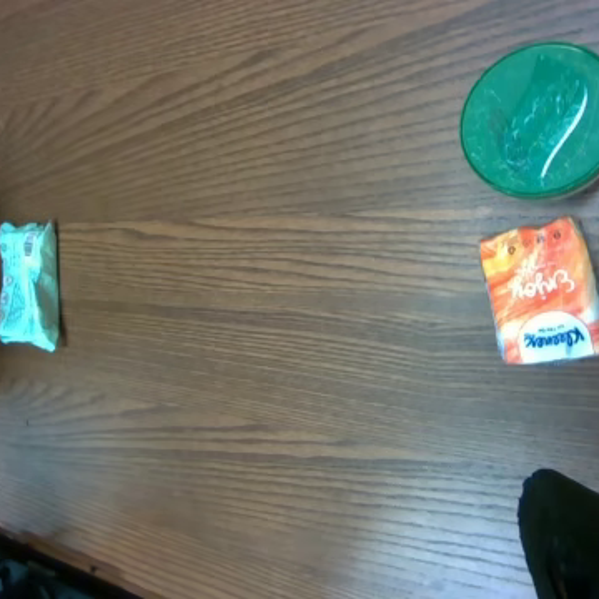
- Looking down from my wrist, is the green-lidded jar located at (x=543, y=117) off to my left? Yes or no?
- no
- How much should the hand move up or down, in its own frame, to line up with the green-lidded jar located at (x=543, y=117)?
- 4.6 centimetres up
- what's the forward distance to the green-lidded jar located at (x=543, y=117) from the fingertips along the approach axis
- 17.3 centimetres
